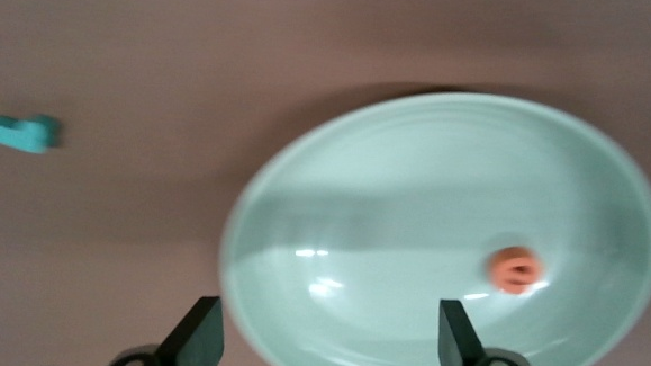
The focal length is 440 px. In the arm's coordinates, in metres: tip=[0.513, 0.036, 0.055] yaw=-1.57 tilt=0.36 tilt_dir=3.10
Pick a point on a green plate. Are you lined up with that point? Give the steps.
Green plate: pixel (371, 223)
Going straight down, the gripper lands at: (340, 228)
Offset right in the picture ≈ 0.015 m
Offset up in the picture ≈ 0.003 m
Picture right, in the arm's axes = (cos(yaw), sin(yaw)) = (cos(-1.57), sin(-1.57)) = (0.001, -1.000)
Picture up, in the arm's axes = (-sin(yaw), cos(yaw)) = (1.000, 0.001)
Move = offset right × picture right + offset up × picture up = 0.015 × (0.001, -1.000) + 0.003 × (1.000, 0.001) = (0.003, -0.015) m
New position = tip + move = (0.513, 0.036) + (0.003, -0.015) = (0.516, 0.021) m
Distance to move = √(0.003² + (-0.015)²) = 0.015 m
Lined up (within 0.02 m)? 0.015 < 0.02, so yes
